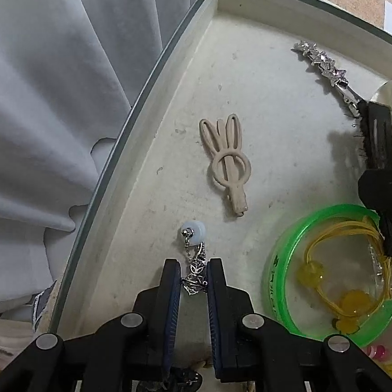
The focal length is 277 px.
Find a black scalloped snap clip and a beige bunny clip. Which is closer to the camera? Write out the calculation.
Black scalloped snap clip: at (378, 142), depth ≈ 11.6 cm
Beige bunny clip: at (227, 164), depth ≈ 14.0 cm
Compare the depths: 11.6 < 14.0
Closer to the camera: black scalloped snap clip
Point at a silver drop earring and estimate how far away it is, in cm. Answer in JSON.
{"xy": [195, 271], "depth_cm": 12.9}
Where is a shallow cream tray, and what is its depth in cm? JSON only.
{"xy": [147, 106], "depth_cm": 12.2}
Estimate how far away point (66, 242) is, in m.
0.683
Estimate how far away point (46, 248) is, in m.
0.672
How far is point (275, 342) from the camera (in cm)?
6.8
